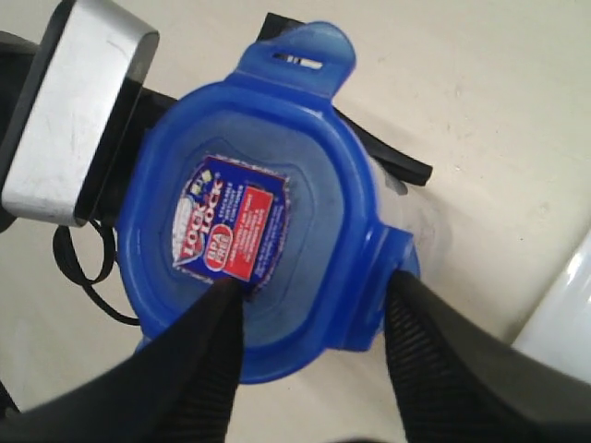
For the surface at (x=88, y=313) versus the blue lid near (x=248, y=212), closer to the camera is the blue lid near (x=248, y=212).
